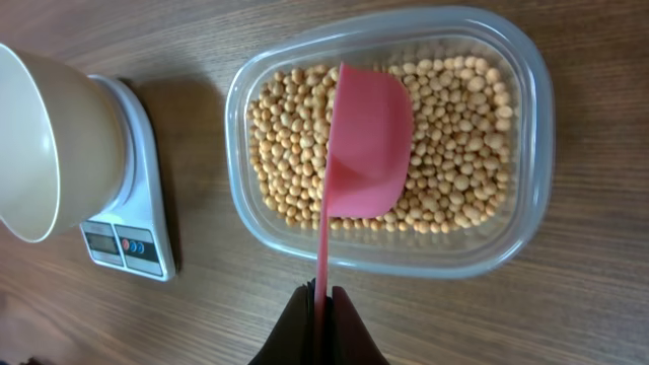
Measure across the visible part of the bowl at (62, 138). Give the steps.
True size ~ 13.6 cm
Edge pixels: (62, 64), (62, 230)
Size in the image = 230 - 64 = 166 px
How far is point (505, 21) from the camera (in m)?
0.12
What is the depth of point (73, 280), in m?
0.48
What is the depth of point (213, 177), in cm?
30.8
